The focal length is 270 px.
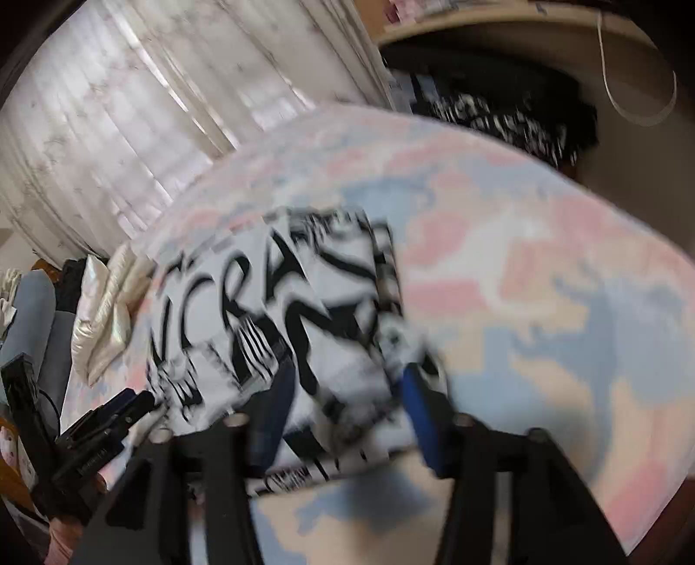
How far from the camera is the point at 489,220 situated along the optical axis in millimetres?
225

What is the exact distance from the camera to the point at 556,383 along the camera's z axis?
0.398 ft

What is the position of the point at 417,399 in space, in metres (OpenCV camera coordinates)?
(0.026, 0.037, 0.093)

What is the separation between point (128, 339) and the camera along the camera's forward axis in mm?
405

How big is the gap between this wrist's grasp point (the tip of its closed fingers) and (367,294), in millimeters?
72

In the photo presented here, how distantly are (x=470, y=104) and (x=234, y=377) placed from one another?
2.808 ft

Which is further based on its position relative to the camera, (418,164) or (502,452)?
(418,164)

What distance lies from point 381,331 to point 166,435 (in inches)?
5.33

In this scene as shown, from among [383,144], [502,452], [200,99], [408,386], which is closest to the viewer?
[502,452]

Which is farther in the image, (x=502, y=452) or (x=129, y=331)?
(x=129, y=331)

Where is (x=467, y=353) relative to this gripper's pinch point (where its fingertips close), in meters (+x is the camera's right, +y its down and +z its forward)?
(0.079, -0.001, 0.034)

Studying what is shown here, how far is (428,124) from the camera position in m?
0.400

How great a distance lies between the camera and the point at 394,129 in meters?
0.437

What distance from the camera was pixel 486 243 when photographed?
8.31 inches

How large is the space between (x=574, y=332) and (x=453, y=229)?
149 millimetres

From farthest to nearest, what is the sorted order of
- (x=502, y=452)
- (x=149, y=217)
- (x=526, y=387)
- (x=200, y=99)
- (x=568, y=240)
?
(x=149, y=217)
(x=200, y=99)
(x=568, y=240)
(x=526, y=387)
(x=502, y=452)

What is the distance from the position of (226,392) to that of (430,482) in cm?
15.6

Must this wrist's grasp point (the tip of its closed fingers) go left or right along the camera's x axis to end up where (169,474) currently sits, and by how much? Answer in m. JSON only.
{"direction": "left", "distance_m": 0.049}

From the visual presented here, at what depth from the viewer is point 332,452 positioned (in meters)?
0.135

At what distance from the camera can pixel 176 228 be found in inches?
26.91

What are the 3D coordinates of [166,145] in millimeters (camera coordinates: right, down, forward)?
(-882, -753, 915)

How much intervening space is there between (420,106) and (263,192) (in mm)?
754

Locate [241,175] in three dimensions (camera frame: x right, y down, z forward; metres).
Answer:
(-0.306, -0.360, 0.673)

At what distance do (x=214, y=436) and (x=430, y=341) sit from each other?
15.4 cm

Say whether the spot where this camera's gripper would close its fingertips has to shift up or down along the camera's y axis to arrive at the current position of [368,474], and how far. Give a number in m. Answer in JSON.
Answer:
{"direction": "down", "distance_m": 0.069}

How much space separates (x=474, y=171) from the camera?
10.97 inches

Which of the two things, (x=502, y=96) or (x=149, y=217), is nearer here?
(x=502, y=96)
